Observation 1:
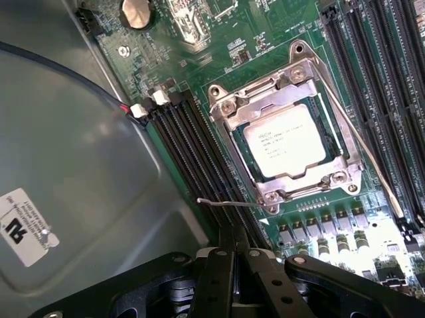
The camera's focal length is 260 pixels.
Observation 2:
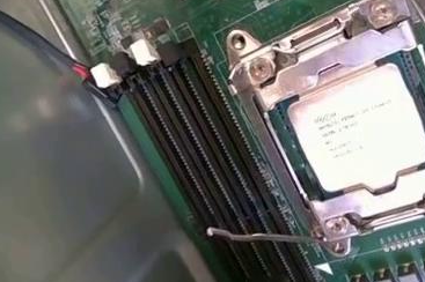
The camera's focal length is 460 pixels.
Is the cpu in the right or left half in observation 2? right
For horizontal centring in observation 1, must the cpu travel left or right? left
